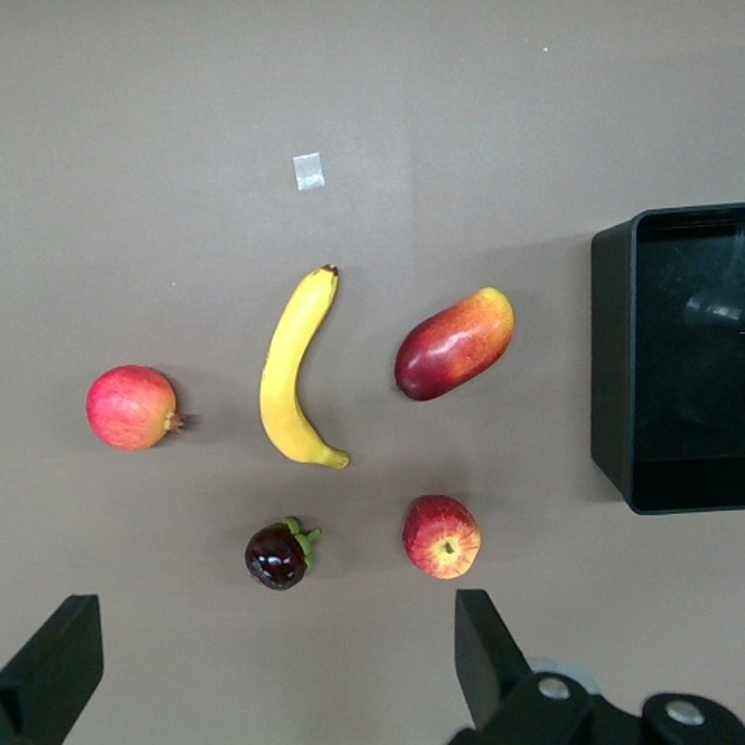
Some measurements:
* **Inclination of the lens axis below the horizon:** 80 deg
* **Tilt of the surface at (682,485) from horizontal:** 88 deg
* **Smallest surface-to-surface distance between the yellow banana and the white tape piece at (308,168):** 7.0 cm
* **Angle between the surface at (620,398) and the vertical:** 3 deg
